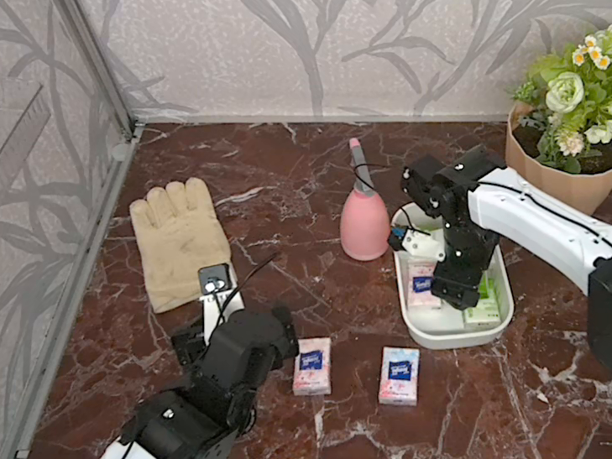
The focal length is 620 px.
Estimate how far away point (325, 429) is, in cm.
85.7
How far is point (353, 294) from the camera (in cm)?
98.8
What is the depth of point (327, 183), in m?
1.134
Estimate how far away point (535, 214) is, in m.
0.643
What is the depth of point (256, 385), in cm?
62.5
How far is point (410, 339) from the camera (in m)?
0.932
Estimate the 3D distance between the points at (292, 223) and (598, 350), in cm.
60.8
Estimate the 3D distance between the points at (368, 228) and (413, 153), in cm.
25.2
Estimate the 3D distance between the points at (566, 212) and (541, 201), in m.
0.029
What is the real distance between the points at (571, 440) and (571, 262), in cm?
37.3
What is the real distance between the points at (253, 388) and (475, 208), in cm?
30.1
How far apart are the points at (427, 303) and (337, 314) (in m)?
0.143
